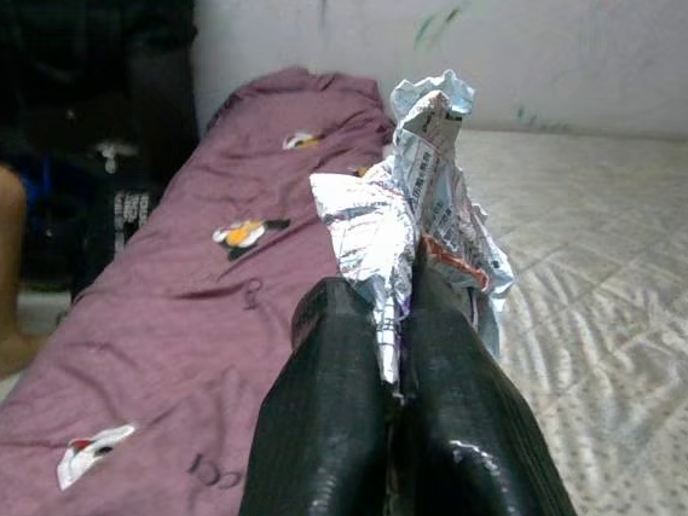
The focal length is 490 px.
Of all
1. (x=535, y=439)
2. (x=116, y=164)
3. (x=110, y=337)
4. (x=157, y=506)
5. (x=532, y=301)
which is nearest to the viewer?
(x=535, y=439)

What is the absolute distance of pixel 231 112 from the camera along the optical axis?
125.4 centimetres

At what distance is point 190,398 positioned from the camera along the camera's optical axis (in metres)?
0.482

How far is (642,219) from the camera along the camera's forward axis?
38.27 inches

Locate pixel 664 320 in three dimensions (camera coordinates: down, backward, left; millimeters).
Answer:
(90, -708, -457)

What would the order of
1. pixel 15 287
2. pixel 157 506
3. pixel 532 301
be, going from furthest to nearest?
pixel 15 287
pixel 532 301
pixel 157 506

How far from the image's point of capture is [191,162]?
106.5 cm

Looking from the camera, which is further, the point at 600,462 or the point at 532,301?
the point at 532,301

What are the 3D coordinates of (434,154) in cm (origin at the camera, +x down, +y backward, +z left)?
(-2.3, -11.0, -2.0)

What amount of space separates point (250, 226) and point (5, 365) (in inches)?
26.63

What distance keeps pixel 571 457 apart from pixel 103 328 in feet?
1.875

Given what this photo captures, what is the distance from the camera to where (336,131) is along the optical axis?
1.207m

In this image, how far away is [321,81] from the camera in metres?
1.330

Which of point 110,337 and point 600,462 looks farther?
point 110,337

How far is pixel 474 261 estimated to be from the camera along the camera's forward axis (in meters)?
0.128

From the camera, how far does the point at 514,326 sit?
27.06 inches

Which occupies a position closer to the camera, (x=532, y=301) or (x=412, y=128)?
(x=412, y=128)

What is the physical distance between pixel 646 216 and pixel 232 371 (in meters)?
0.875

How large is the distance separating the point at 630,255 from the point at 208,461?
768 mm

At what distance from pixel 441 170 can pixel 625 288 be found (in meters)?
0.786

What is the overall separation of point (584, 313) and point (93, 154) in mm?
1101

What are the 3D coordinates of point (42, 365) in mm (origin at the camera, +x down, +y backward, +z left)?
(130, -585, 364)

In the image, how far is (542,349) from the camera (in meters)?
0.648
